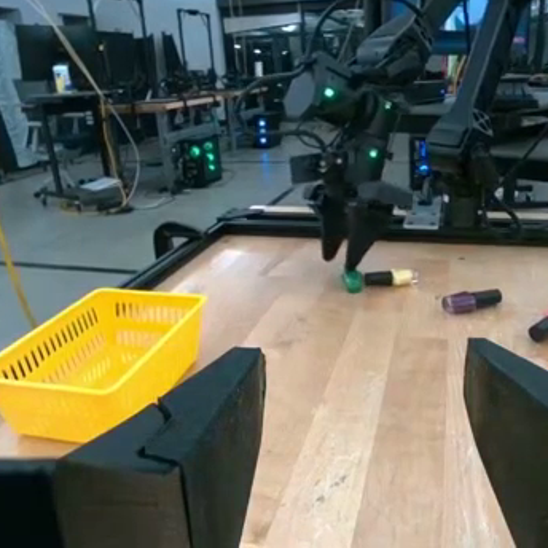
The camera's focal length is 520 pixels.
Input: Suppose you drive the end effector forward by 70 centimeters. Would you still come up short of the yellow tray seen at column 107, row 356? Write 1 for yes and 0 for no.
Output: 0
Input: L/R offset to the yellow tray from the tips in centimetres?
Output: left: 19.9 centimeters
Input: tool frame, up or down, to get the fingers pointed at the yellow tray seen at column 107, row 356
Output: down
